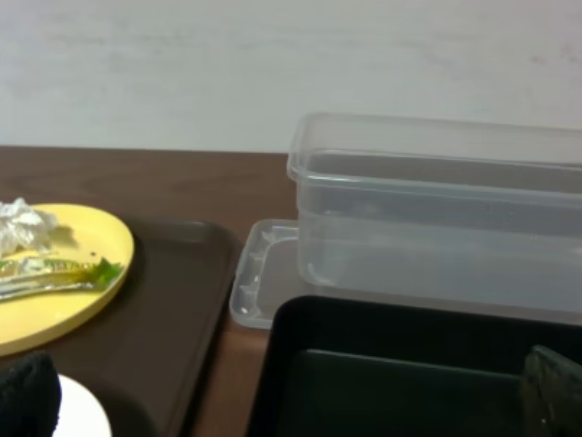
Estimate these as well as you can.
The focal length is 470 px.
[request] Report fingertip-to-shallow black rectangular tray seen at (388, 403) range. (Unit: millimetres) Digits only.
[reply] 215
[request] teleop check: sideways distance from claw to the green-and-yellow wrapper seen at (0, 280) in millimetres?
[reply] 215 to the left
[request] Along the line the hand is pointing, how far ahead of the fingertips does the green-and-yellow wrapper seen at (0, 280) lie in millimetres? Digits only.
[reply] 230
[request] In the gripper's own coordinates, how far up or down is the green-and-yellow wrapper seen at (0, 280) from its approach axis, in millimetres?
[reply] 118 down
